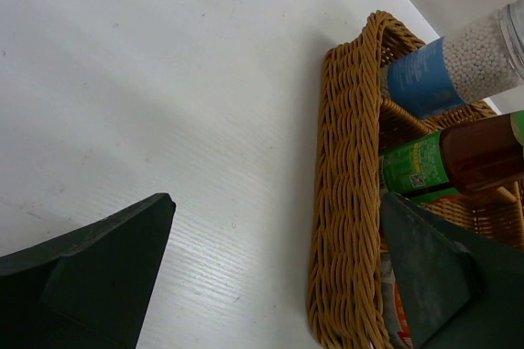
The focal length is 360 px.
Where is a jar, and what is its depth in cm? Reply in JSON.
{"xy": [499, 51], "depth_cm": 24.5}
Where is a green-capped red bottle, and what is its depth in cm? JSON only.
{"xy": [467, 158], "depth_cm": 23.6}
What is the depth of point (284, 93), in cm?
29.8
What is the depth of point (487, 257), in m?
0.08
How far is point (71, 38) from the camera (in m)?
0.20
